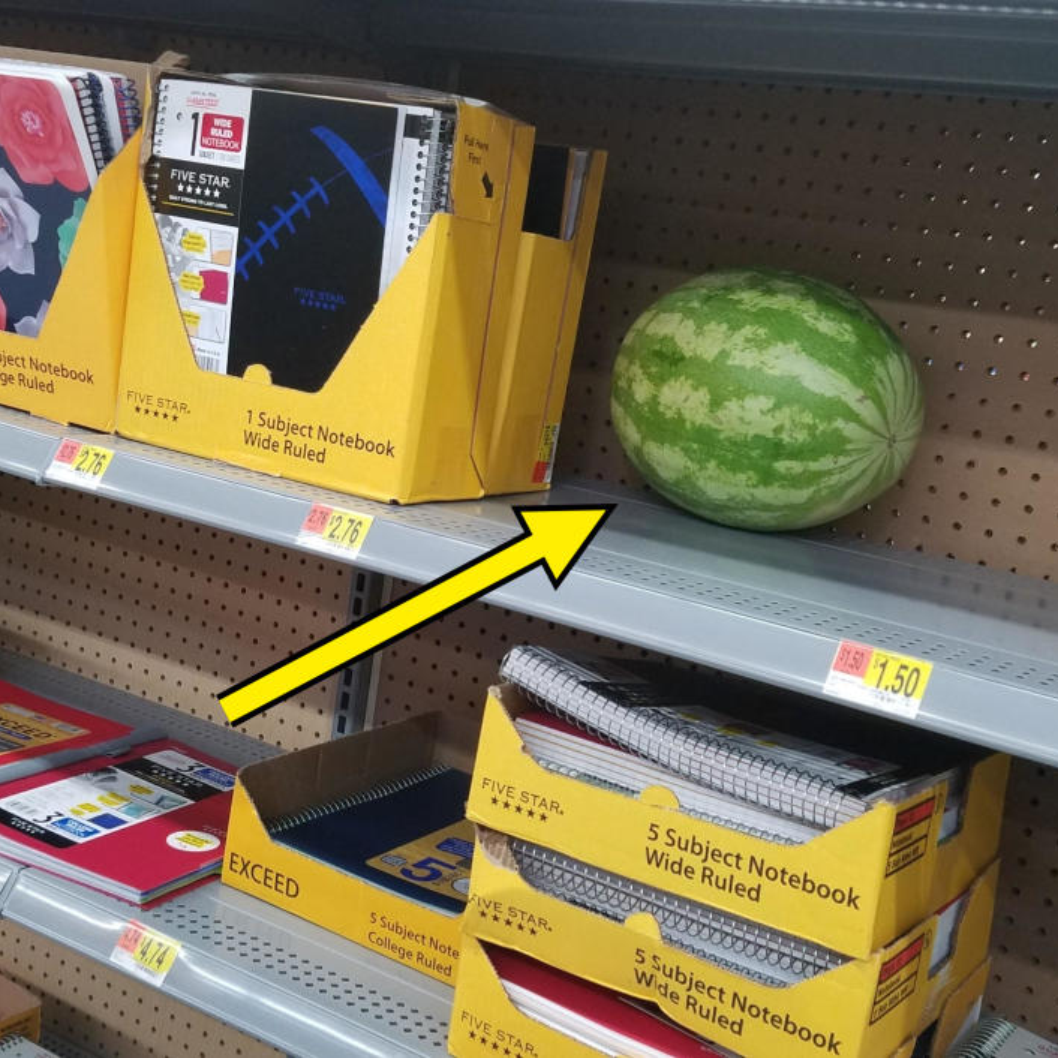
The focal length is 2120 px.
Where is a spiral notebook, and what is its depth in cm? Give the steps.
Pixel: (730, 741)
Edge pixels: (501, 673), (959, 781)
Span in pixels = sqrt((959 - 501)**2 + (781 - 673)**2) = 471 px
Actual span ~ 30.9 cm
Distance = focal length * actual span / span in pixels = 2120 * 30.9 / 471 = 139.1 cm
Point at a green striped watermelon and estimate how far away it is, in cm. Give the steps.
Pixel: (766, 399)
Edge pixels: (613, 375), (919, 423)
Span in pixels = sqrt((919 - 613)**2 + (423 - 375)**2) = 310 px
Actual span ~ 21.5 cm
Distance = focal length * actual span / span in pixels = 2120 * 21.5 / 310 = 147.0 cm
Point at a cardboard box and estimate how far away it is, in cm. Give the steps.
Pixel: (736, 865)
Edge pixels: (471, 797), (970, 878)
Span in pixels = sqrt((970 - 471)**2 + (878 - 797)**2) = 506 px
Actual span ~ 31.6 cm
Distance = focal length * actual span / span in pixels = 2120 * 31.6 / 506 = 132.4 cm
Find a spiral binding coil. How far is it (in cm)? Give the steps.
Pixel: (678, 742)
Edge pixels: (501, 664), (857, 817)
Span in pixels = sqrt((857 - 501)**2 + (817 - 664)**2) = 387 px
Actual span ~ 25.1 cm
Distance = focal length * actual span / span in pixels = 2120 * 25.1 / 387 = 137.5 cm
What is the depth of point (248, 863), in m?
1.630
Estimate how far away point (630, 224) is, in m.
1.710
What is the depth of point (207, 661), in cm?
203.0
